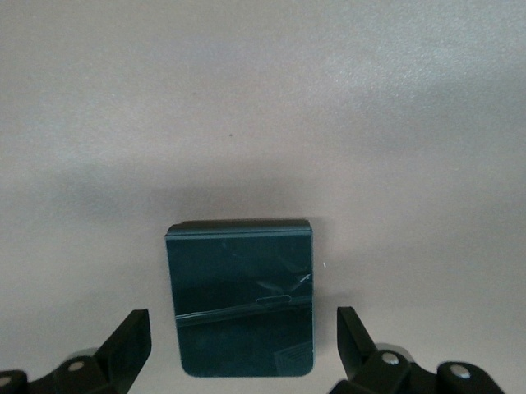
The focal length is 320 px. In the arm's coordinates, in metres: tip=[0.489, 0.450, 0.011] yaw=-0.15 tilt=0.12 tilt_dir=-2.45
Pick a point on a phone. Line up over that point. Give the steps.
Phone: at (239, 298)
Where the gripper would land: (243, 313)
Gap right in the picture ≈ -0.002 m
Gap up in the picture ≈ 0.012 m
Picture right, in the arm's axes = (cos(yaw), sin(yaw)) = (cos(-0.15), sin(-0.15)) = (0.989, -0.149)
Picture up, in the arm's axes = (-sin(yaw), cos(yaw)) = (0.149, 0.989)
Move = gap right × picture right + gap up × picture up = -0.002 × (0.989, -0.149) + 0.012 × (0.149, 0.989) = (0.000, 0.012) m
Goal = tip + move = (0.489, 0.450) + (0.000, 0.012) = (0.489, 0.462) m
Length of the move = √(0.000² + 0.012²) = 0.012 m
Lined up already (within 0.02 m)? 0.012 < 0.02, so yes
